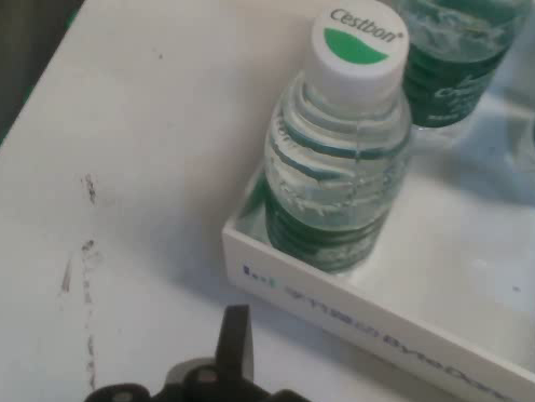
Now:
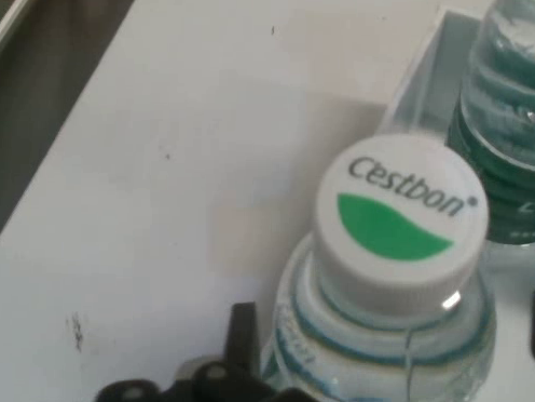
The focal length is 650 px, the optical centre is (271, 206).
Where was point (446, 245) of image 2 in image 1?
[384, 57]
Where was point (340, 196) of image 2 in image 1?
[325, 29]
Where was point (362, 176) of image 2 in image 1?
[338, 19]
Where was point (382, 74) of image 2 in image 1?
out of view
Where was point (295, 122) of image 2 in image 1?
[265, 34]
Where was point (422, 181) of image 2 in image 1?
[372, 23]
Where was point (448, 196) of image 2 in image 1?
[386, 31]
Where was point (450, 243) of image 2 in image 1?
[386, 56]
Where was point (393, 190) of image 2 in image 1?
[356, 27]
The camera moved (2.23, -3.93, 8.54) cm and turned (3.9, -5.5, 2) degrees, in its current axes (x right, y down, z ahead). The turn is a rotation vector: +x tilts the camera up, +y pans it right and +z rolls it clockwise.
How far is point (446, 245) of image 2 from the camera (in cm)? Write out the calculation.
Match in image 1: (384, 57)
Lens distortion: small
Without the rotation = (384, 57) rotated by (-3.9, 5.5, -2) degrees = (443, 95)
Parallax in y = 95 - 245 = -150 px
Pixels from centre = 95 - 206 = -111 px
Depth = (focal length × move down - pixels from centre × move ahead) / parallax = (650 × (-3.93) - (-111) × 8.54) / (-150) = (-2554.5 - (-947.94)) / (-150) = -1606.56 / (-150) = 10.7 cm
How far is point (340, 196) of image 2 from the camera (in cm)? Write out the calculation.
Match in image 1: (325, 29)
Lens distortion: small
Without the rotation = (325, 29) rotated by (-3.9, 5.5, -2) degrees = (382, 71)
Parallax in y = 71 - 196 = -125 px
Pixels from centre = 71 - 206 = -135 px
Depth = (focal length × move down - pixels from centre × move ahead) / parallax = (650 × (-3.93) - (-135) × 8.54) / (-125) = (-2554.5 - (-1152.9)) / (-125) = -1401.6 / (-125) = 11.2 cm
